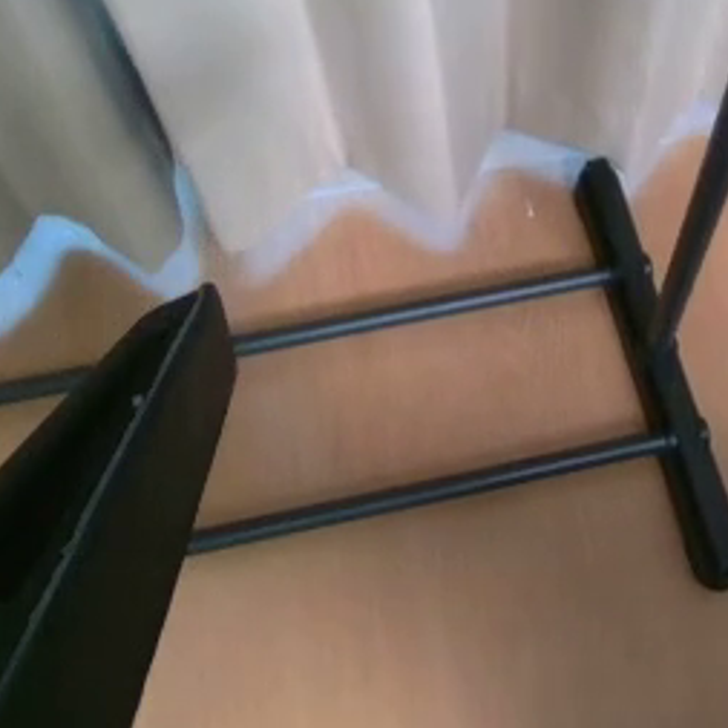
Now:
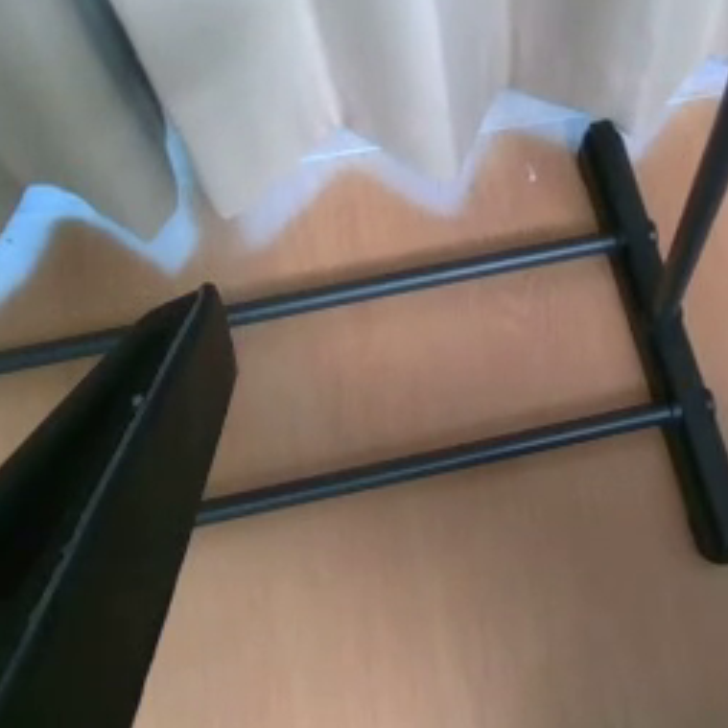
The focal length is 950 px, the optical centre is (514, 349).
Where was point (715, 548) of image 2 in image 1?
[711, 575]
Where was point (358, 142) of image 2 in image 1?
[360, 180]
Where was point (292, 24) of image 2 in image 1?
[297, 64]
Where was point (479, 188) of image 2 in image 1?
[477, 224]
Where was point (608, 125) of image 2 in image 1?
[604, 162]
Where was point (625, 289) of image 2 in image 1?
[621, 321]
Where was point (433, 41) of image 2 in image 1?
[433, 80]
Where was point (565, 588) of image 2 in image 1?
[562, 614]
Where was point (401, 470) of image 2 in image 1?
[400, 497]
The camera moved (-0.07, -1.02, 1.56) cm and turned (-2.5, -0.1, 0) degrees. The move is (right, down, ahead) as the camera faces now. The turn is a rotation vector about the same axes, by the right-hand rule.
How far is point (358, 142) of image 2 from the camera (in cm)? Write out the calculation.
Same point in image 1: (360, 180)
Lens distortion: small
With the camera's turn undone = (360, 180) rotated by (2.5, 0.1, 0) degrees = (360, 137)
Parallax in y = 137 - 142 = -5 px, too small to triangulate
Depth ≈ 87.2 cm
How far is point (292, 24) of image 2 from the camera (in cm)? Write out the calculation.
Same point in image 1: (297, 64)
Lens distortion: small
With the camera's turn undone = (297, 64) rotated by (2.5, 0.1, 0) degrees = (296, 18)
Parallax in y = 18 - 24 = -6 px, too small to triangulate
Depth ≈ 70.9 cm
